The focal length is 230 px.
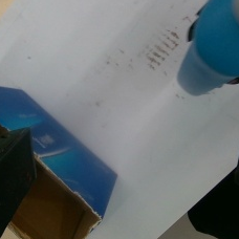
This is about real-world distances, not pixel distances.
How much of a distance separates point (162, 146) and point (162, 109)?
0.066 meters

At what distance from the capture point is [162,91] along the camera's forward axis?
1.336ft

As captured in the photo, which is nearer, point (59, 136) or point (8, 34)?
point (59, 136)

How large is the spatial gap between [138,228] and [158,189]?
86mm

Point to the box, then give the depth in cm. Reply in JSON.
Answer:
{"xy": [62, 153], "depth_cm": 32.4}

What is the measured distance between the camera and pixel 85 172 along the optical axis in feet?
1.084

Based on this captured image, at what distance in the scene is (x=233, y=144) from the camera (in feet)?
1.331

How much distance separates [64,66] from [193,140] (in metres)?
0.270

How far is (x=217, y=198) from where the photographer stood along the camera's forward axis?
0.549 m

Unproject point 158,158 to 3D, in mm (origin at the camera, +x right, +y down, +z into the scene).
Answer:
(71, 72, 417)

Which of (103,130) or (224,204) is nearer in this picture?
(103,130)

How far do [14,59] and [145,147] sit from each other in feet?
0.970

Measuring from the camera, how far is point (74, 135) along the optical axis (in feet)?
1.395

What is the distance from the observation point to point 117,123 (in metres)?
0.418

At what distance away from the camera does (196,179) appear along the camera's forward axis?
1.362ft

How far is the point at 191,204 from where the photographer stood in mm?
420

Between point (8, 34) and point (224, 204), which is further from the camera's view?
point (224, 204)

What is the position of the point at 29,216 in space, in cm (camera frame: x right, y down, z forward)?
(-13.2, 14.3, 32.7)
